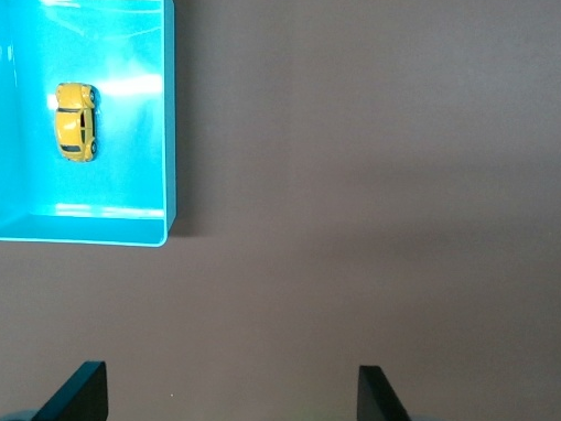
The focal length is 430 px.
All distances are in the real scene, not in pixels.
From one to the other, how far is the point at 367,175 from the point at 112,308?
43.4 cm

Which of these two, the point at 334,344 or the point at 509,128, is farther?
the point at 334,344

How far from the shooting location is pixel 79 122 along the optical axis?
557mm

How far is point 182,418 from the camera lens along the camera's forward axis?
68.9cm

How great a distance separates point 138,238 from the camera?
1.771ft

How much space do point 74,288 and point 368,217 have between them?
0.458m

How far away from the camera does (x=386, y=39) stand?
0.580 metres

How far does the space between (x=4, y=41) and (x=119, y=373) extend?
0.511 meters

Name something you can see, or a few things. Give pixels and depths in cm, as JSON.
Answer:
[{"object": "car", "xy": [75, 123], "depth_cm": 55.6}, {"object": "bin", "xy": [169, 103], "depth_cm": 53.8}]

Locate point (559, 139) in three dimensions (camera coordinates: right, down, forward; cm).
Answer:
(38.9, -9.9, 61.5)

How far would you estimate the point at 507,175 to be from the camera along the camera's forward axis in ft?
2.045

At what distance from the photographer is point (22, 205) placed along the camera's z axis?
59.7 cm

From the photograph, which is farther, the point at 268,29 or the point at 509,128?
the point at 509,128

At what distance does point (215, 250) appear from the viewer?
24.87 inches

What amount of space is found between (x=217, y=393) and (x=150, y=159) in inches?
15.36

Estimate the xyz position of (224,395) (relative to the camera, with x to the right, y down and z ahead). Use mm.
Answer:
(-92, 303, 682)

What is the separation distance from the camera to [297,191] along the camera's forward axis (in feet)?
2.024

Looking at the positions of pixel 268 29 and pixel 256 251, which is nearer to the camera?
pixel 268 29
